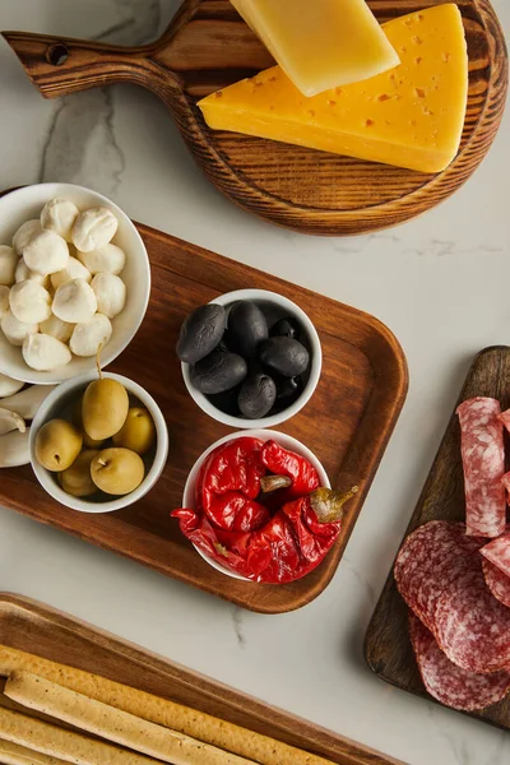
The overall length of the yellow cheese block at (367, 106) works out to 13.5 centimeters.
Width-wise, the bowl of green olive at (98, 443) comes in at 7.1 centimeters.
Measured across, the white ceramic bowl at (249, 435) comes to 7.5 centimeters.
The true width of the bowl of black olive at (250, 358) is 7.3 centimeters.
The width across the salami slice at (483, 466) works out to 2.1 centimeters.
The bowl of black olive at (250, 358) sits 63.8 centimeters from the camera.
